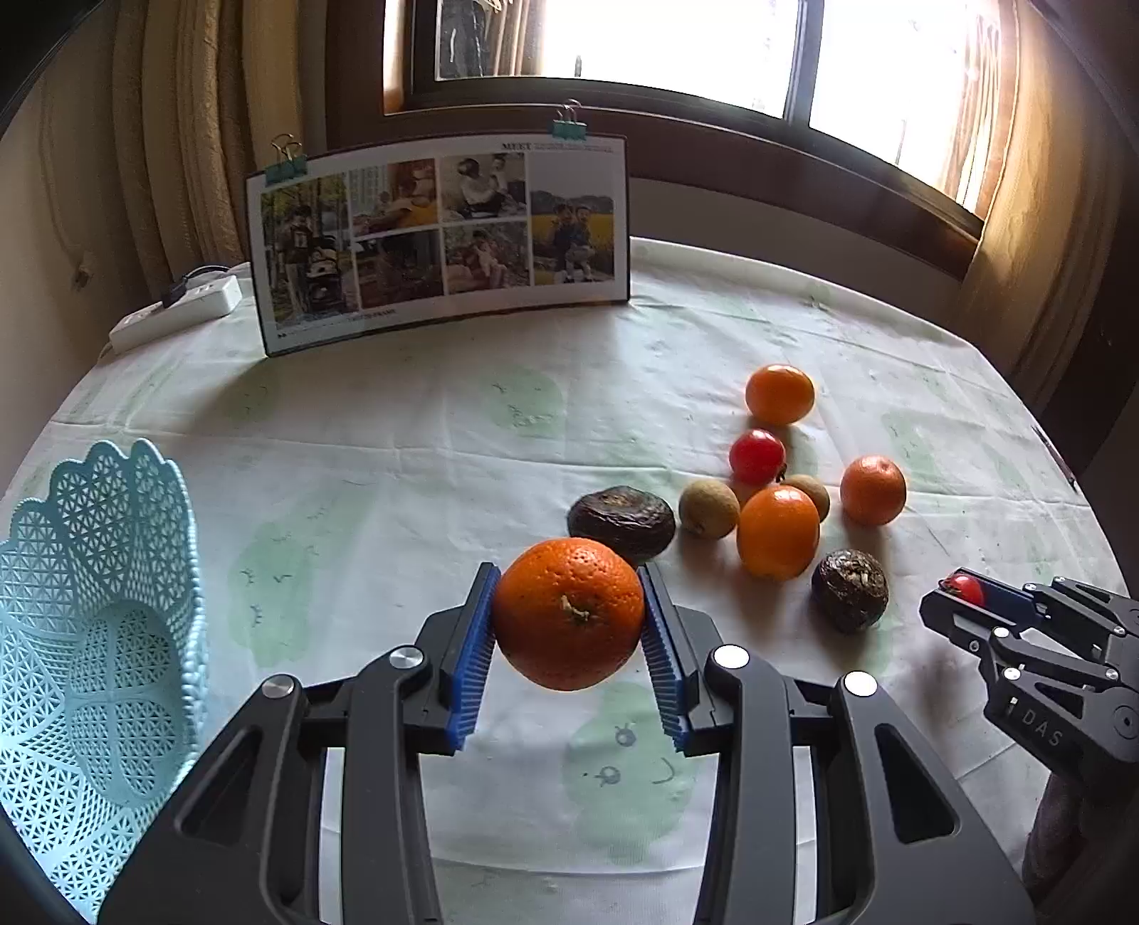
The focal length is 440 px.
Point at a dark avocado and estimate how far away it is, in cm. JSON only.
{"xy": [634, 521], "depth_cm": 16.1}
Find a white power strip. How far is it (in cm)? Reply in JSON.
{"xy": [211, 300], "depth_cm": 31.0}
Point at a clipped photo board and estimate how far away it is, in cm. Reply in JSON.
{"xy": [436, 229], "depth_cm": 27.2}
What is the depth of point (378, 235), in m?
0.260
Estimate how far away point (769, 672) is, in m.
0.071
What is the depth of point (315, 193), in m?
0.227
